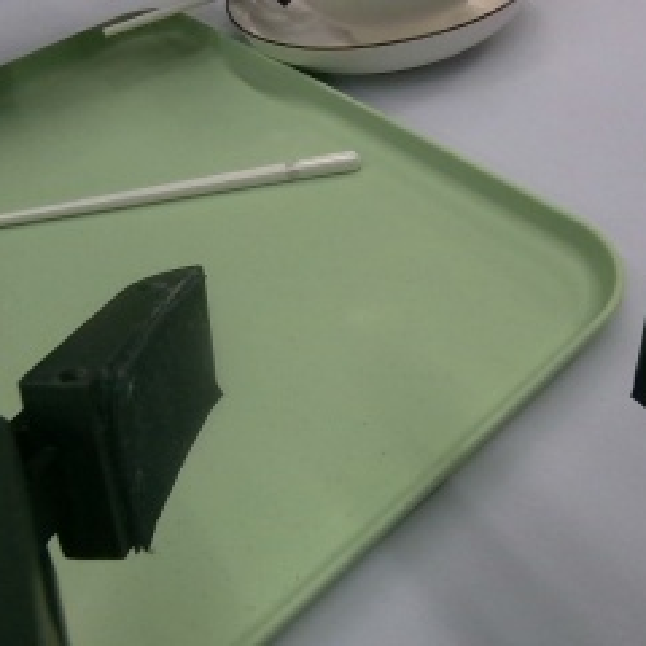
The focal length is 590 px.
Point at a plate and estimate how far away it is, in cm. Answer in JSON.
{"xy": [305, 47], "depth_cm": 29.4}
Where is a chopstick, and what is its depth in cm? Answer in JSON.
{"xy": [343, 162], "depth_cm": 26.5}
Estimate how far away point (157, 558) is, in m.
0.17
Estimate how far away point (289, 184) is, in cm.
26.8
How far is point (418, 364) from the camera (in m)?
0.20
